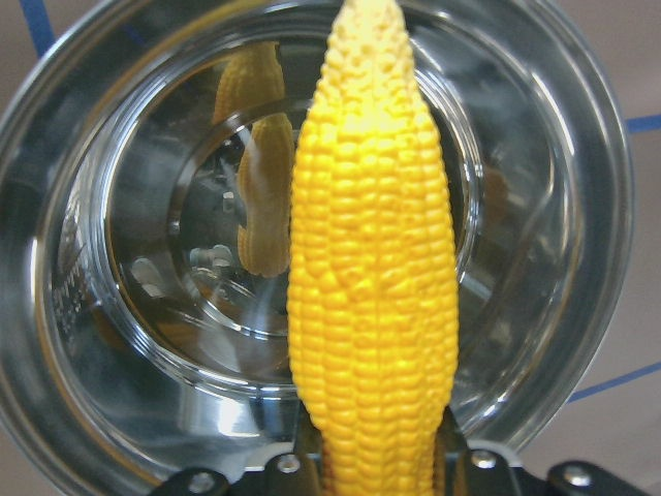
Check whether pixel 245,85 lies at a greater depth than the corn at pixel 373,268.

yes

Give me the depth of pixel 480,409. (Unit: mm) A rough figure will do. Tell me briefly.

It's about 231 millimeters away.

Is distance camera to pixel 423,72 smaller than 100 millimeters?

no

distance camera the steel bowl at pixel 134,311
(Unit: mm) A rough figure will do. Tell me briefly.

Roughly 238 millimeters from the viewpoint.

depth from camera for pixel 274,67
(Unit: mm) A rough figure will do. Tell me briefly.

About 207 millimeters from the camera.

